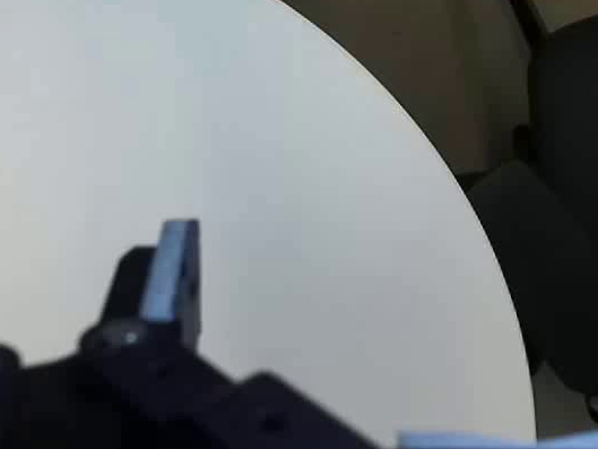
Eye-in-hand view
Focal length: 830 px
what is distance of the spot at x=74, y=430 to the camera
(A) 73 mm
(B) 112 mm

B

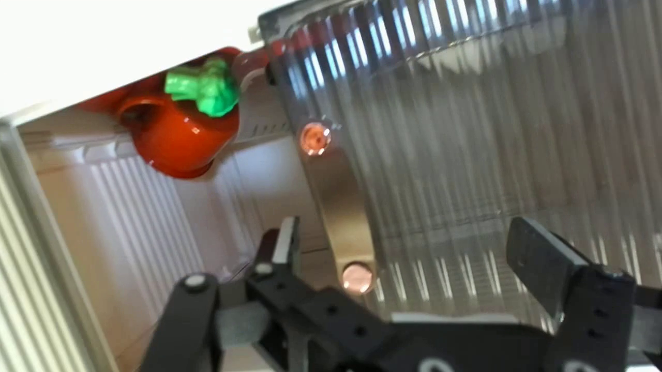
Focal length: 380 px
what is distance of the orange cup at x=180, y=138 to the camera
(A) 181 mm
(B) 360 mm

B

